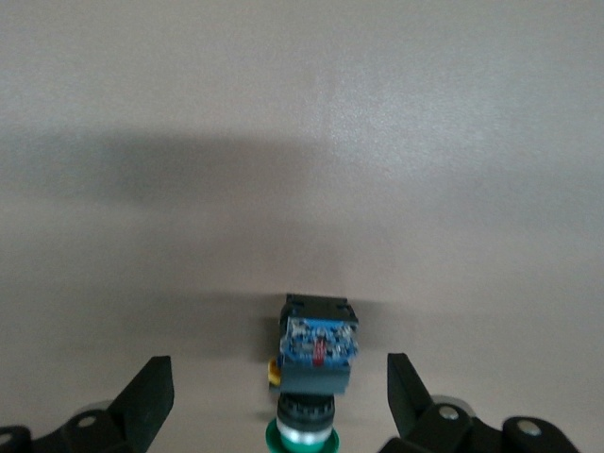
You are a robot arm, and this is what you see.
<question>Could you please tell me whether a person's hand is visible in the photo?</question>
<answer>No, there isn't one.</answer>
<question>In this picture, how far from the camera is the surface at (484,255), in inches?</question>
<answer>About 7.4 inches</answer>
<question>Determine whether the surface at (350,25) is positioned at a distance of less than 3 inches from the camera.</question>
<answer>No</answer>
<question>Order the button at (317,362) and the surface at (34,413) by distance to the camera: which is closest?</question>
<answer>The button at (317,362)</answer>
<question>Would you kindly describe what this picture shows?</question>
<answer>A small device with a green end, a black collar and a blue-and-black body lies on a plain greyish surface, with two black gripper fingers reaching in from the bottom corners.</answer>
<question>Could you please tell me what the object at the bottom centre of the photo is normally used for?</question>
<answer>It looks like a push-button switch, which is normally pressed to control an electrical circuit or machine.</answer>
<question>How far does the surface at (245,36) lie from the point of view of this shot, in inches?</question>
<answer>About 6.4 inches</answer>
